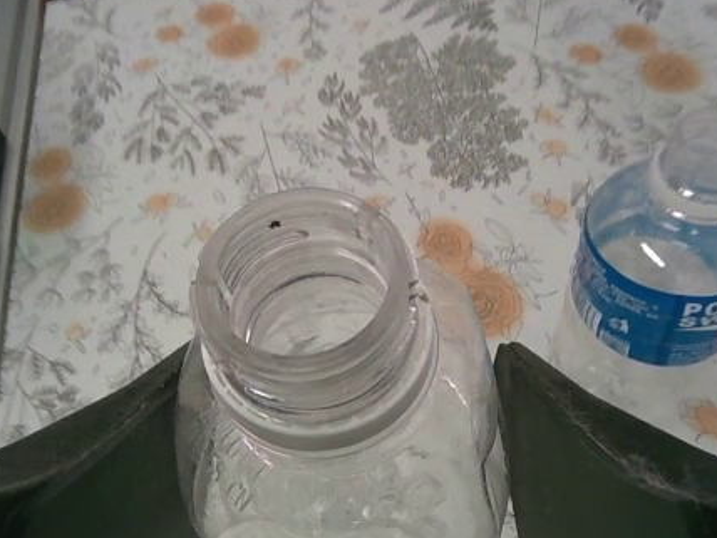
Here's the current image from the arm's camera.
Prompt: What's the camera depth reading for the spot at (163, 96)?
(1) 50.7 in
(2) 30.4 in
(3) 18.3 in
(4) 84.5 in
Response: 3

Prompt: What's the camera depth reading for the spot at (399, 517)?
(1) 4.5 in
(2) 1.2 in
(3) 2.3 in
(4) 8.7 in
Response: 1

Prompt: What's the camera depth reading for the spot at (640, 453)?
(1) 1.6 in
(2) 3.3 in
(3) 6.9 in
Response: 2

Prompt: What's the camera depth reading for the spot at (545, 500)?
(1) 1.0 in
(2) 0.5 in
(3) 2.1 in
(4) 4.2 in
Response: 4

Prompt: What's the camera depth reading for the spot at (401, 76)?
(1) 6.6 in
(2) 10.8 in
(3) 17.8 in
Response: 3

